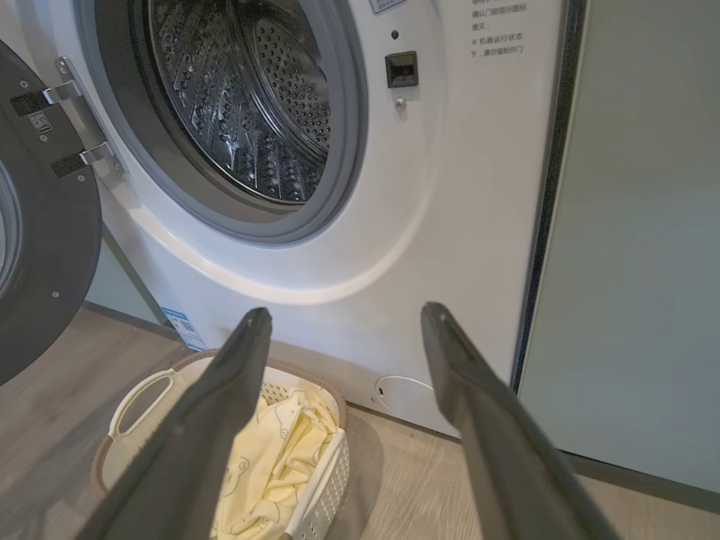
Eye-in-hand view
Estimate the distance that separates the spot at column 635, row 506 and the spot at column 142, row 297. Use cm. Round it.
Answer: 81 centimetres.
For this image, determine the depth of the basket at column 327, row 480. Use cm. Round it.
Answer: 37 centimetres.
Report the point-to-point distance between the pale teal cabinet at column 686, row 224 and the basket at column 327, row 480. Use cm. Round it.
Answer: 37 centimetres.
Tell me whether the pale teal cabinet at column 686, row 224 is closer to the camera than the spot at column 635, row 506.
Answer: Yes.
